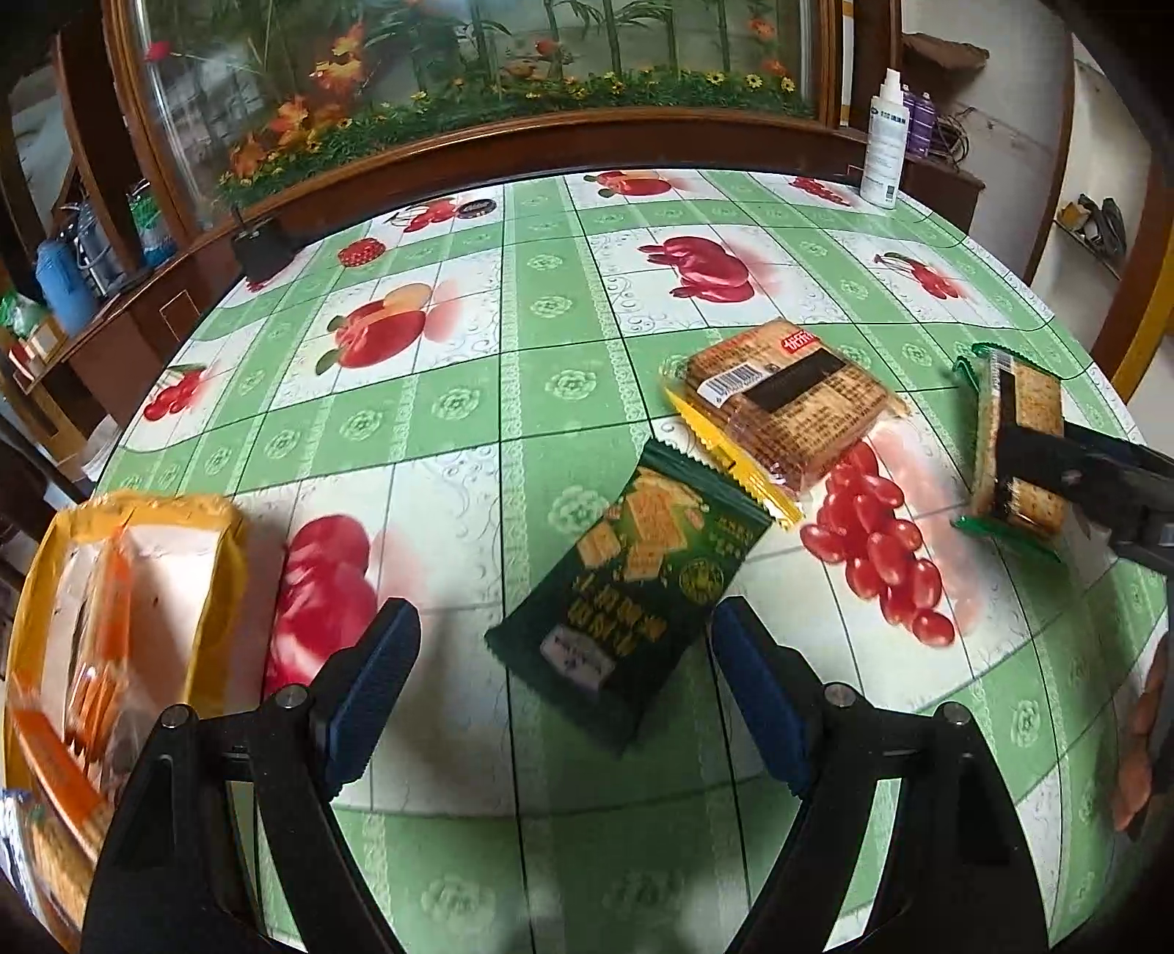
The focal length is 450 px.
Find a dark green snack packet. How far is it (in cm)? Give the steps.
Position in the image: (630, 579)
Endpoints: (578, 539), (696, 638)
Apparent size = √((696 − 578)² + (638 − 539)²) = 154 px
Physical size ≈ 4.7 cm
Distance = focal length × physical size / apparent size = 450 × 4.7 / 154 = 13.7 cm
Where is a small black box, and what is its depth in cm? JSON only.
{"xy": [261, 245], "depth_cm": 33.5}
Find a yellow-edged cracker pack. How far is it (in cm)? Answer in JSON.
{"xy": [777, 404], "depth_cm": 15.0}
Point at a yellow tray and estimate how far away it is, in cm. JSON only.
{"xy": [219, 529], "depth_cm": 12.9}
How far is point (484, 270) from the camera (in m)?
0.275
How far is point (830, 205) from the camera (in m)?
0.334
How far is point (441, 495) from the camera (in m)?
0.169
